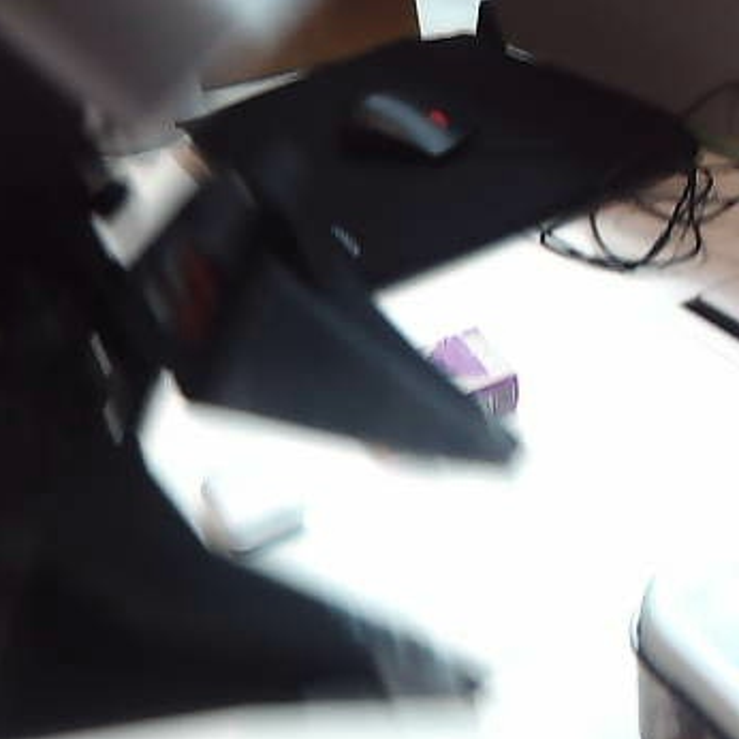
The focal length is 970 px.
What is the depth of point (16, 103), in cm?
11.2
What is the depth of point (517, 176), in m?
0.666
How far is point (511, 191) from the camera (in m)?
0.653
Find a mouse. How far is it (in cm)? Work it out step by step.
Location: (387, 124)
Opposite edges: (349, 118), (470, 133)
Size in pixels = √((470 − 349)² + (133 − 118)²) = 122 px
Real size ≈ 9.2 cm
Depth = focal length × real size / size in pixels = 970 × 9.2 / 122 = 73.1 cm
